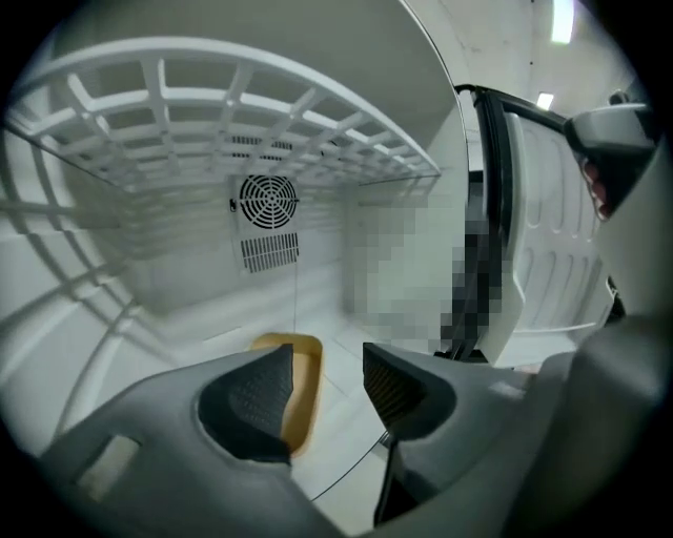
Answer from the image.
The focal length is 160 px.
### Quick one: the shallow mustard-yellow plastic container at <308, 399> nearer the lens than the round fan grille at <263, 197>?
yes

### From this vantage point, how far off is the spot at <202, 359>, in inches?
~6.8 in

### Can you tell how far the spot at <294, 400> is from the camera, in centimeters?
~14.9 cm

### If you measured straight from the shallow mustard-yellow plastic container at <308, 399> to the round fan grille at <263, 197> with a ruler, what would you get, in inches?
~10.3 in

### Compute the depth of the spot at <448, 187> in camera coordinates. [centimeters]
~18.4 cm

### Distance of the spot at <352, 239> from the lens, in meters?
~0.329 m

